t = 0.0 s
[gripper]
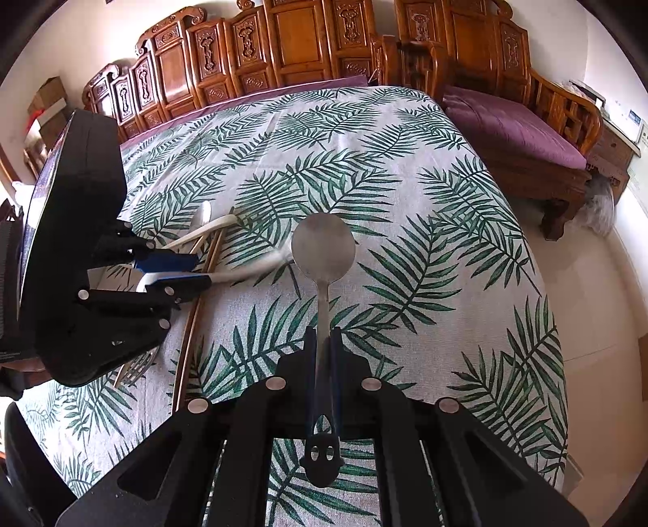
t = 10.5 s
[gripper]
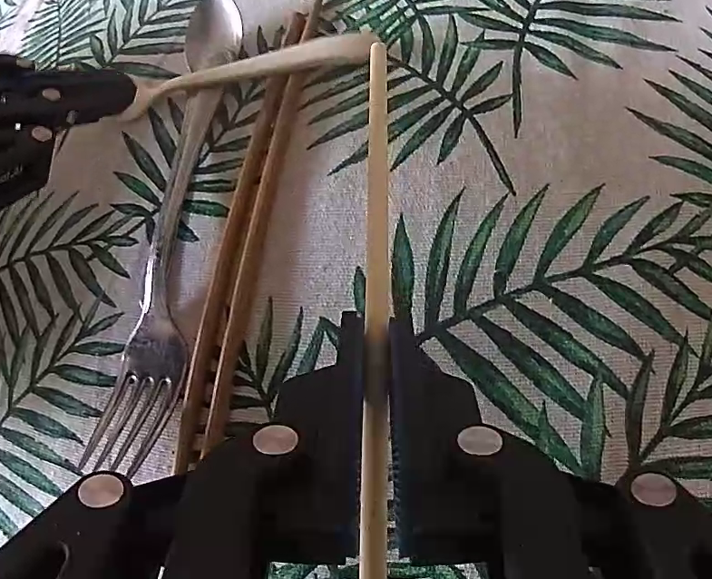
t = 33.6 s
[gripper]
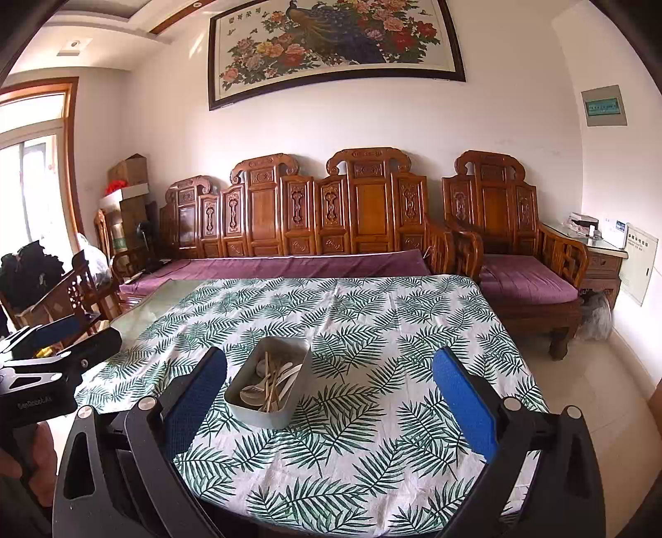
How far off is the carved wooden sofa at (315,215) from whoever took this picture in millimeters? 1562
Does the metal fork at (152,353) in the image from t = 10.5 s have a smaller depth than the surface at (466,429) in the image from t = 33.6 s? No.
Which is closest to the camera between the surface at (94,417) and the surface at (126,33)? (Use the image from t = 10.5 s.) surface at (94,417)
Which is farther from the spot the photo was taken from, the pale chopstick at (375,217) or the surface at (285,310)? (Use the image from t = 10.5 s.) surface at (285,310)
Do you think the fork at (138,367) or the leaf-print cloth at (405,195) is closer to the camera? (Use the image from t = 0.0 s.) fork
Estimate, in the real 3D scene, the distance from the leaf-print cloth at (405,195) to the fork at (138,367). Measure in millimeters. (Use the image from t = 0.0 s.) 301
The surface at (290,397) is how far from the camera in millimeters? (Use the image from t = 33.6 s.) 403
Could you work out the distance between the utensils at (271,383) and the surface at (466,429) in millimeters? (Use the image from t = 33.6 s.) 455
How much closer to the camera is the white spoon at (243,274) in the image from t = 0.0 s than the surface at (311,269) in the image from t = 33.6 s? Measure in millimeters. 1153
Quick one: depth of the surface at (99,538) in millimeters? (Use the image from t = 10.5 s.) 64
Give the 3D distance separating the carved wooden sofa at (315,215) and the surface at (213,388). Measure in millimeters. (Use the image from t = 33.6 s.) 1532
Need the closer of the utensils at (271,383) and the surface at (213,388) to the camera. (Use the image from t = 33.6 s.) surface at (213,388)
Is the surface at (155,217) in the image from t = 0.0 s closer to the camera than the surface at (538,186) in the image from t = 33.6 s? Yes.
